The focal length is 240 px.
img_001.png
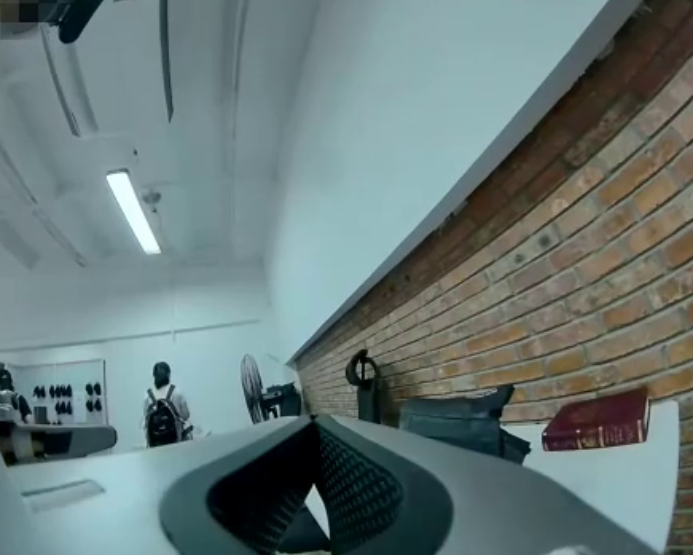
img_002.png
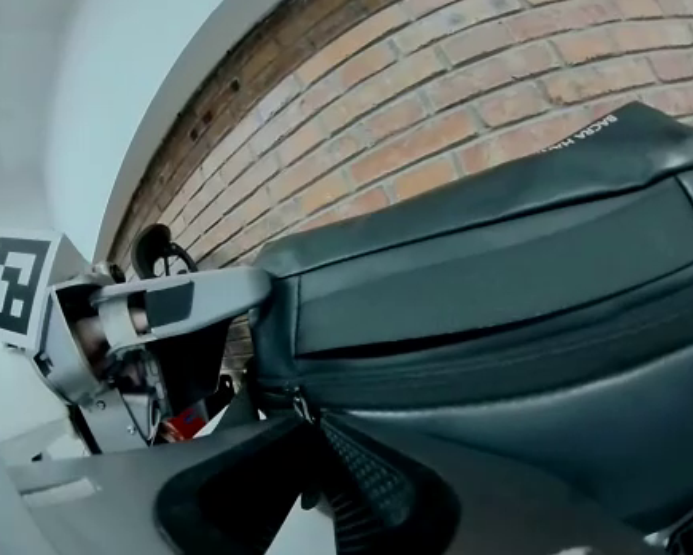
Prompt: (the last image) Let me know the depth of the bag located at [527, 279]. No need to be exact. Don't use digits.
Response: Eight centimetres

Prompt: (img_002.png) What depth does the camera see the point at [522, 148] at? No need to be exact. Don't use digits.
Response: Thirty-one centimetres

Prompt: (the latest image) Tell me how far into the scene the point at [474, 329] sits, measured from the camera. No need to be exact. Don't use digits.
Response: Nine centimetres

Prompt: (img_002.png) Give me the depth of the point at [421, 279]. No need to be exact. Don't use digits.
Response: Eleven centimetres

